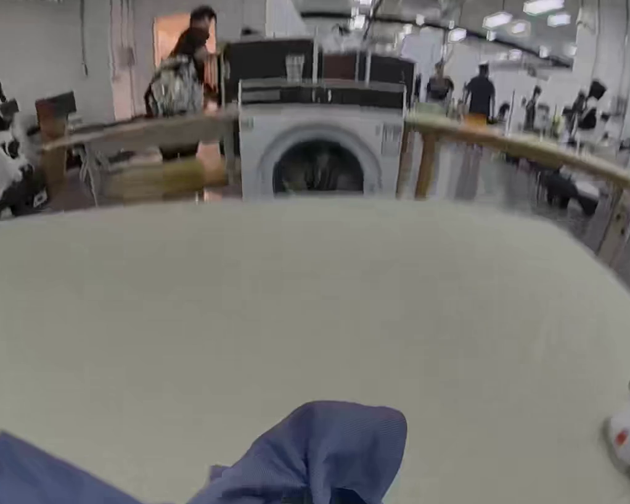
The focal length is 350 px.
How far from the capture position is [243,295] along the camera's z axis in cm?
46.0

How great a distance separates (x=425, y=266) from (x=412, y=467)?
0.355 metres

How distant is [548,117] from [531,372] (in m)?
6.872

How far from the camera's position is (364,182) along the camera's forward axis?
1.351 metres

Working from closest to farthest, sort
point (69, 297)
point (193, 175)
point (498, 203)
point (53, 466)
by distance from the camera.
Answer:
point (53, 466), point (69, 297), point (193, 175), point (498, 203)

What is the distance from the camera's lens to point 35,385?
0.297 m

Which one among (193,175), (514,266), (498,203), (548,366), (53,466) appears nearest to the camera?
(53,466)

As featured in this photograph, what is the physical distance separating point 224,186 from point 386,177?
29.61 inches

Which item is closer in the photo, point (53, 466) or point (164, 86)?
point (53, 466)

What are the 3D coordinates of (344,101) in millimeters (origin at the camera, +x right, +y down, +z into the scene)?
(102, -544, 1204)

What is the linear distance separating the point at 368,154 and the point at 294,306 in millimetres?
985

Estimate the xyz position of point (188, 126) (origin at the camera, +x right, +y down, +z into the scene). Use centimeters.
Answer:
(-53.3, -56.0, 141.8)

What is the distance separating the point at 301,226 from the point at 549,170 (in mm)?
4053

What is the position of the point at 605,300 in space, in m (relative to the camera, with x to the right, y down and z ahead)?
(0.524, 0.053, 0.492)

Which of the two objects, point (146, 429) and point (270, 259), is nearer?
point (146, 429)

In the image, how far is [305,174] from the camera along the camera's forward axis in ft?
4.490

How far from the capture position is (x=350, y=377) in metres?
0.329

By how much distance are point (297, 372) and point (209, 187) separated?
141.7cm

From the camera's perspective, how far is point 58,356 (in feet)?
1.122

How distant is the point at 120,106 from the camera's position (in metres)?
5.243

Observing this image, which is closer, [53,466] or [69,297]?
[53,466]

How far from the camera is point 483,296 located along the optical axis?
47.5 cm

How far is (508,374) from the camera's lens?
33.2 centimetres
